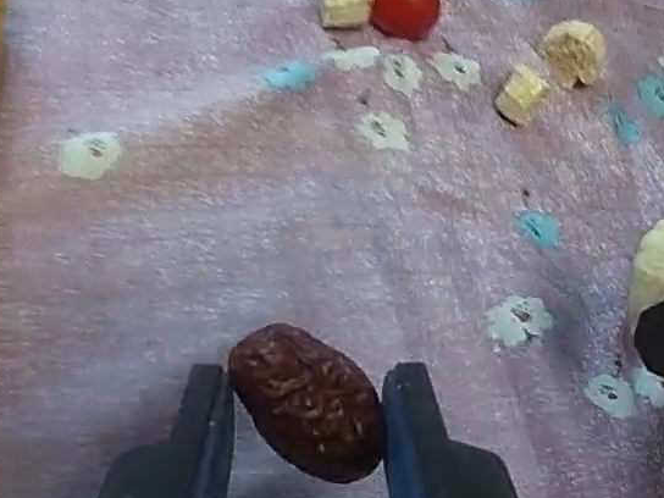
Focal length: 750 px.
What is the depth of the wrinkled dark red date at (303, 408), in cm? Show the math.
Actual size ≈ 1.9 cm
Opposite edges: (268, 444), (352, 360)
Apparent size = √((352 - 268)² + (444 - 360)²) = 119 px
Depth = focal length × actual size / apparent size = 750 × 1.9 / 119 = 12.0 cm
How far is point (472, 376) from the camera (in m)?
0.215
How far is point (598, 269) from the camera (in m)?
0.255
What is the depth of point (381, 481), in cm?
18.7
